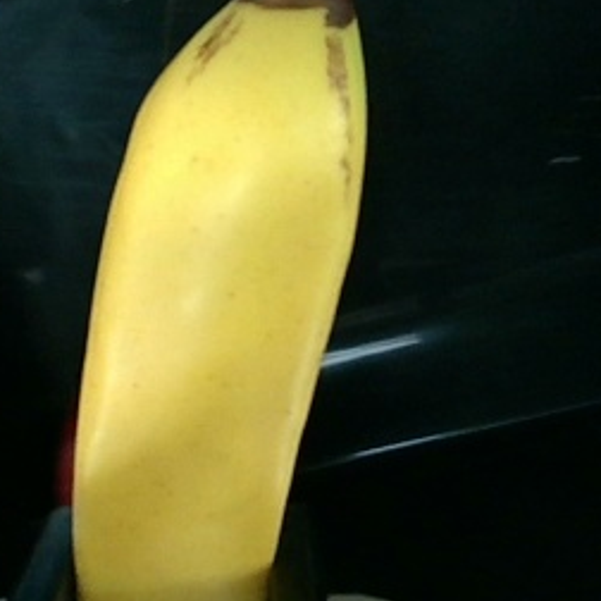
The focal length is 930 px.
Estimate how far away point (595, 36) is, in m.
0.318
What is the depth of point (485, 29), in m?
0.316
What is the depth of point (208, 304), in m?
0.128
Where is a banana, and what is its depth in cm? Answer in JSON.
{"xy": [234, 211], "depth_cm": 12.5}
